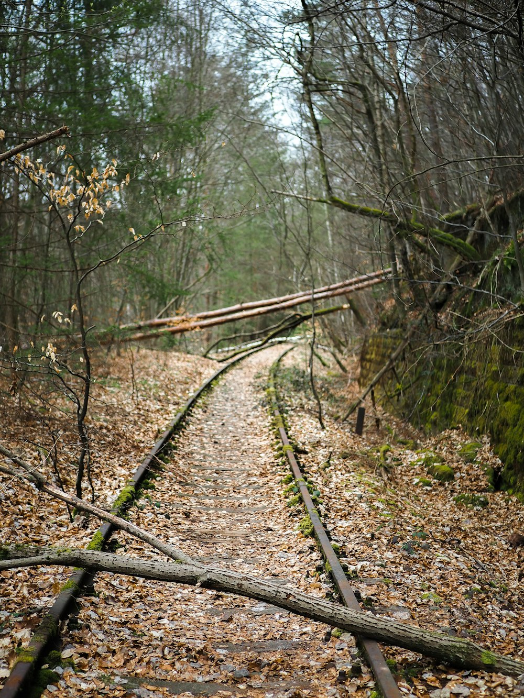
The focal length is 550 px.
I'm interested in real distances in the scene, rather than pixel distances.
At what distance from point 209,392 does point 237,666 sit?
11.0m

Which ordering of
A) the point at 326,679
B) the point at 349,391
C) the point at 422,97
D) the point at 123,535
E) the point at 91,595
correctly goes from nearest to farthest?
1. the point at 326,679
2. the point at 91,595
3. the point at 123,535
4. the point at 422,97
5. the point at 349,391

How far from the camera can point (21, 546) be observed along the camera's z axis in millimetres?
4352

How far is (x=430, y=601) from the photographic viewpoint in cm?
459

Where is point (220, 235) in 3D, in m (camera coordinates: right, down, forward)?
(-1.50, -4.14, 19.86)

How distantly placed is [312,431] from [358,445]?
3.78 ft

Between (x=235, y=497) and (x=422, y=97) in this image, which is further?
(x=422, y=97)

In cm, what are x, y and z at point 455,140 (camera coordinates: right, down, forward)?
(378, -408, 1068)

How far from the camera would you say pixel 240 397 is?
47.9 ft

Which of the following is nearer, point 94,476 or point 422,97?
point 94,476

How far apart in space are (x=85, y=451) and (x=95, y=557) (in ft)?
6.78

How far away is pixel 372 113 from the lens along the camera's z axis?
10.9 meters

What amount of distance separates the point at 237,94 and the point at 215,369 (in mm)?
9408

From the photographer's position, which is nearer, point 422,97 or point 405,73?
point 405,73

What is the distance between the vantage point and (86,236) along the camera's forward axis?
12.3 m

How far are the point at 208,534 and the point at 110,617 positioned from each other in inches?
81.5

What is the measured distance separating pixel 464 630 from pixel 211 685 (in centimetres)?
197

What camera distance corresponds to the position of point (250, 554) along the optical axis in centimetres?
565

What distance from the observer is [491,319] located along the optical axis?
8297 mm

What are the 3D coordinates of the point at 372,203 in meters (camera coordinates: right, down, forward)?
(2.62, -3.45, 12.95)

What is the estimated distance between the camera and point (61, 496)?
199 inches

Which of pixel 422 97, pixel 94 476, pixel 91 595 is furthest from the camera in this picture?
pixel 422 97

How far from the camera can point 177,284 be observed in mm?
16672
